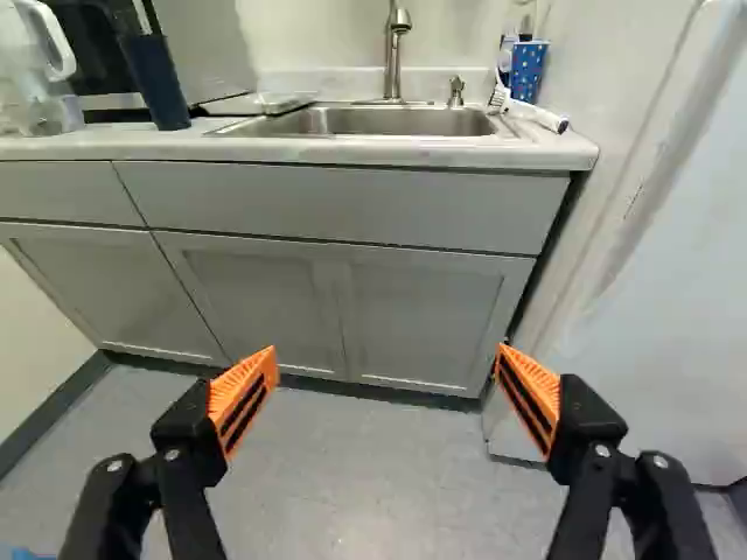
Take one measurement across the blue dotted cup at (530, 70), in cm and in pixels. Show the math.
True size ~ 8.2 cm
Opposite edges: (511, 66), (542, 73)
Size in the image = sqrt((542 - 511)**2 + (73 - 66)**2) = 32 px
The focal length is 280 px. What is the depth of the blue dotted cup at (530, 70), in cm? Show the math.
Distance from the camera = focal length * true size / size in the image = 280 * 8.2 / 32 = 71.8 cm
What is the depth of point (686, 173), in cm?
31.6
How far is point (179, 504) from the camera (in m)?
0.088
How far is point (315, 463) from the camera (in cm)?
85.7
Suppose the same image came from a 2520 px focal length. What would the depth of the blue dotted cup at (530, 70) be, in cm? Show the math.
Distance from the camera = focal length * true size / size in the image = 2520 * 8.2 / 32 = 645.8 cm
